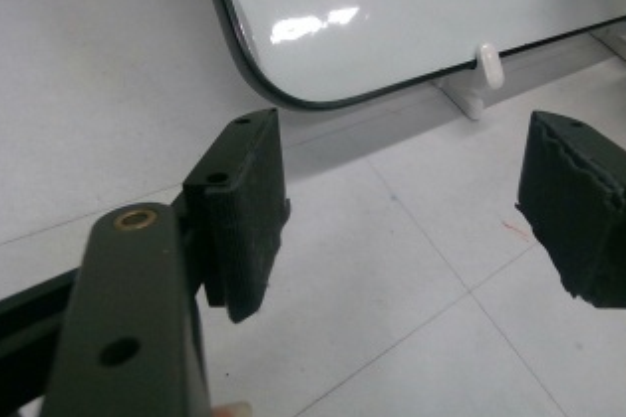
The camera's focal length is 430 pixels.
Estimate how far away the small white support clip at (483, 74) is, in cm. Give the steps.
True span ~ 3.3 cm
Edges: (455, 103), (500, 58)
Span in pixels = sqrt((500 - 455)**2 + (103 - 58)**2) = 64 px
Depth = focal length * true span / span in pixels = 430 * 3.3 / 64 = 22.2 cm
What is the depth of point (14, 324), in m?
0.066
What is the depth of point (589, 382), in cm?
15.9
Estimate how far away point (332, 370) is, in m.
0.139
